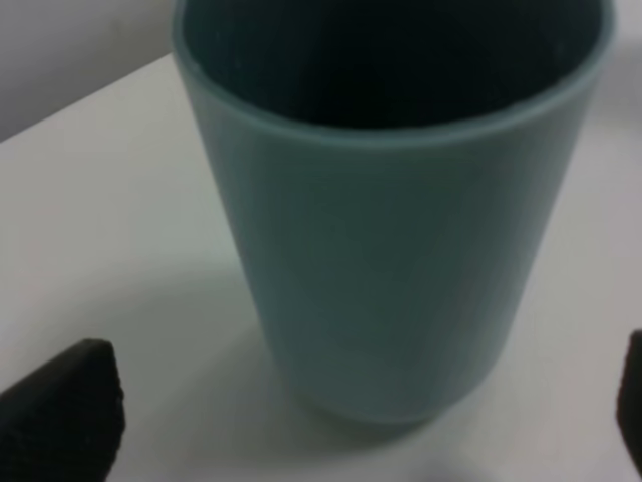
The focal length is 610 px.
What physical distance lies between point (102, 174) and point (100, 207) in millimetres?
15

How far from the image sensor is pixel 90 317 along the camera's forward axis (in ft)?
0.484

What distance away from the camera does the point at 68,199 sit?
6.95 inches

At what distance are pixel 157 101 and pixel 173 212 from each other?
0.060m

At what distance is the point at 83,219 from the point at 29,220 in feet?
0.049

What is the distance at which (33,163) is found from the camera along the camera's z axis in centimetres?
19.0

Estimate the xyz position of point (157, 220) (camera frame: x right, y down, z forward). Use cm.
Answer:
(-4.5, -0.5, 16.9)

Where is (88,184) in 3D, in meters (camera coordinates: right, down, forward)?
(-0.068, -0.016, 0.181)

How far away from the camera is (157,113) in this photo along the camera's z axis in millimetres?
207

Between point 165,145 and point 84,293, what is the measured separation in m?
0.060

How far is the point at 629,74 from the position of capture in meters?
0.203

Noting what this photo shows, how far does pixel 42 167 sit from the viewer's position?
188 millimetres

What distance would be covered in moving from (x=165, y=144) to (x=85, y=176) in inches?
1.01

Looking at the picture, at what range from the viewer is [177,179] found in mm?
181

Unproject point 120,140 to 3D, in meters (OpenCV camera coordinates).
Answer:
(-0.064, -0.031, 0.197)

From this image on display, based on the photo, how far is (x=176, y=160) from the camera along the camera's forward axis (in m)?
0.187

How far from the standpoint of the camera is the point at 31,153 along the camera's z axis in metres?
0.194
